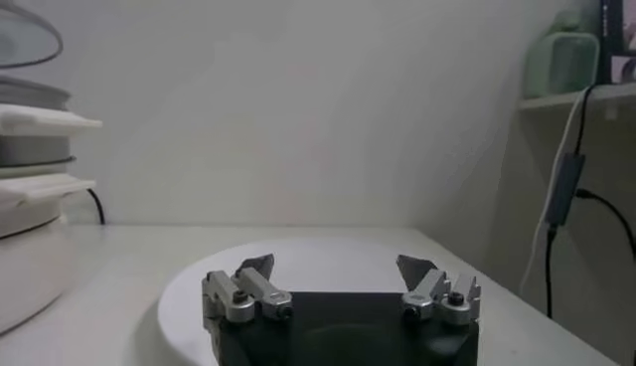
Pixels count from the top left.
The distance between the lens and the spot at 125,37 is 23.3 inches.
The distance between the lens and the plate seen at 328,254 is 18.5 inches.
The real-world distance between the plate seen at 328,254 and the spot at 128,172 is approximately 17.3 inches.
The camera sees the spot at 192,306 at a depth of 12.1 inches.
Looking at the spot at 456,46 and the spot at 105,341, the camera sits closer to the spot at 105,341.
By my estimate, the spot at 166,331 is 9.8 inches from the camera.
